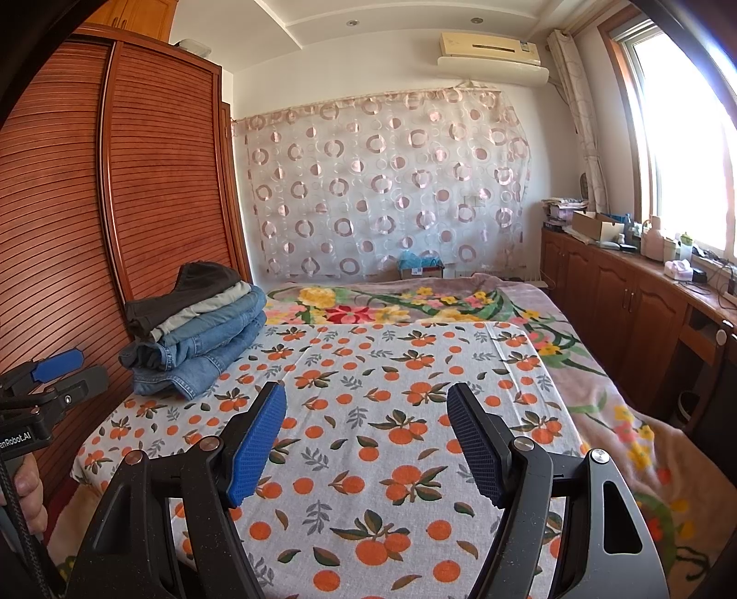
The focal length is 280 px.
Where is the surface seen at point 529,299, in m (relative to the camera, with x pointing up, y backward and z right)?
(0.073, -1.202, 0.775)

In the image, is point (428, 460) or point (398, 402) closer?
point (428, 460)

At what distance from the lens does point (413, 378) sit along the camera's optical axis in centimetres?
38.3

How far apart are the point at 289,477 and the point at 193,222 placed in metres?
1.163

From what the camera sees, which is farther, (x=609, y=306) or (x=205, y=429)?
(x=609, y=306)

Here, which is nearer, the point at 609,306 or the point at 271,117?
the point at 609,306

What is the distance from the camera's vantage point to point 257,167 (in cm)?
196.8

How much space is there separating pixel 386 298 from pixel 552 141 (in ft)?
6.163

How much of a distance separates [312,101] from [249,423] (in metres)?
2.409

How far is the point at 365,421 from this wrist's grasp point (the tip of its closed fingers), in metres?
0.209

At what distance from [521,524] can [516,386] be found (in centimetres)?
33.9

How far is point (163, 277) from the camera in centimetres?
86.7

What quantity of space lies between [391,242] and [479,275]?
33.50 inches

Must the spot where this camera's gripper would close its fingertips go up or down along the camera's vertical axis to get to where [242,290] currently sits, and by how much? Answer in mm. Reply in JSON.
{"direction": "up", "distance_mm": 81}

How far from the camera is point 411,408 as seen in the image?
0.329 meters

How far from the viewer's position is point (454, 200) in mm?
1905

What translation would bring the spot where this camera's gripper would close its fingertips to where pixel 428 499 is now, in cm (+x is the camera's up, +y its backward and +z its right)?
(-13.0, -8.4, 5.4)

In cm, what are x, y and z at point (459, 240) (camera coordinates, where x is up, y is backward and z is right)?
(55.5, -201.7, 70.3)

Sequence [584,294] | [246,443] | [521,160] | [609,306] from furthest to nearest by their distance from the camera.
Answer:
1. [521,160]
2. [584,294]
3. [609,306]
4. [246,443]

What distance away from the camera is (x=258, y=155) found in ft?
6.328

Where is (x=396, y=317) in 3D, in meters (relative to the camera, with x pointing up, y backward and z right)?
(-0.013, -1.160, 0.121)

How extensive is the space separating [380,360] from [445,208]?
1820mm

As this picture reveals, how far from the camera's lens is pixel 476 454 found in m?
0.080

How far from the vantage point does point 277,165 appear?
1.950 m

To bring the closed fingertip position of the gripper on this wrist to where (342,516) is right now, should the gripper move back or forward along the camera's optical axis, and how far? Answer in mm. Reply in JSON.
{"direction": "forward", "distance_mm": 77}

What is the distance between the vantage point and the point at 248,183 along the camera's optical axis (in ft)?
6.651

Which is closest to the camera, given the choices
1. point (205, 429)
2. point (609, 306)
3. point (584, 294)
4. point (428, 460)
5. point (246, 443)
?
point (246, 443)
